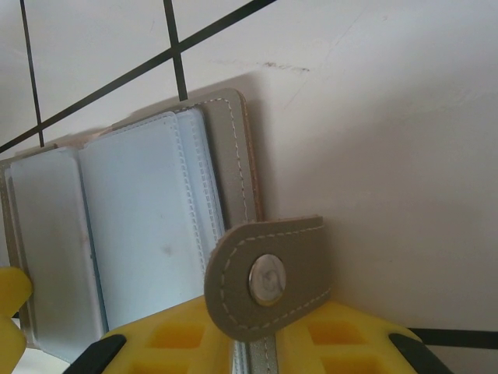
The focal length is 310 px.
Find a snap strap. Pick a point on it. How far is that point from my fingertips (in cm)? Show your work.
Where the fingertips would meet: pixel (255, 303), depth: about 9.3 cm
Snap strap: pixel (268, 284), depth: about 6.4 cm
Ahead = object depth - fingertip depth = 6.4 - 9.3 = -2.9 cm
Right of the fingertips: about 0.2 cm
Down from the fingertips: about -1.5 cm
Straight-line distance = sqrt(ahead^2 + right^2 + down^2) = sqrt((-2.9)^2 + 0.2^2 + (-1.5)^2) = 3.3 cm
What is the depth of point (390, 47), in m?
0.08
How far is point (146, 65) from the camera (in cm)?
11.9
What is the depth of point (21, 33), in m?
0.17
